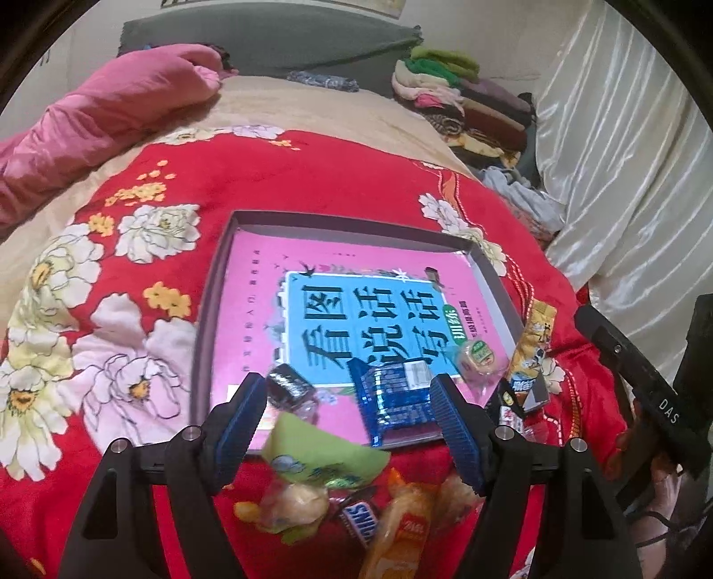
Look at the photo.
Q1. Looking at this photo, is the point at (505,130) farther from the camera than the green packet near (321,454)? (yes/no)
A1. yes

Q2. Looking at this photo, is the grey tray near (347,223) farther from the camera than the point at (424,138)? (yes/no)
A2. no

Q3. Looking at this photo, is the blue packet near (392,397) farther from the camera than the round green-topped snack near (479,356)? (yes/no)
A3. no

